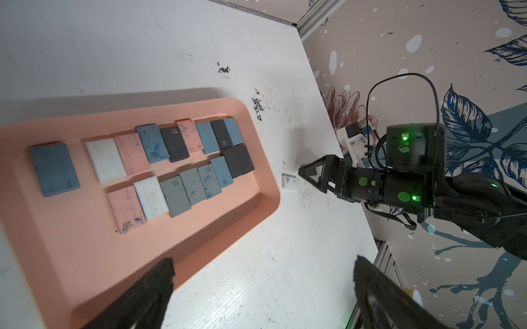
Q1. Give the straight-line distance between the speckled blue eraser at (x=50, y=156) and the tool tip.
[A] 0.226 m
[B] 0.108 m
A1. [A]

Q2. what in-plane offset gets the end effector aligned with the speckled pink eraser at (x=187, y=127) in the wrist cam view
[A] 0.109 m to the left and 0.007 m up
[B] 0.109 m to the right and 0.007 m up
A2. [A]

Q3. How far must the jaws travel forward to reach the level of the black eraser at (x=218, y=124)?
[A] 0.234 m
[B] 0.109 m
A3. [A]

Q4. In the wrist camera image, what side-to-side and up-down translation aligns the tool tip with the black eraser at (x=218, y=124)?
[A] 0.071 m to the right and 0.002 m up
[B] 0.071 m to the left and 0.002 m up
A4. [B]

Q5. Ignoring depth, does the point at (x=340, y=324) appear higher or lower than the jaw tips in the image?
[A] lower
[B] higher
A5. [A]

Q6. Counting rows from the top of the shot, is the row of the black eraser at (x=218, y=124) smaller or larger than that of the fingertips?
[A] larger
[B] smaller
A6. [B]

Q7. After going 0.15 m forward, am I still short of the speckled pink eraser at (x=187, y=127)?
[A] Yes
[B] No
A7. [A]

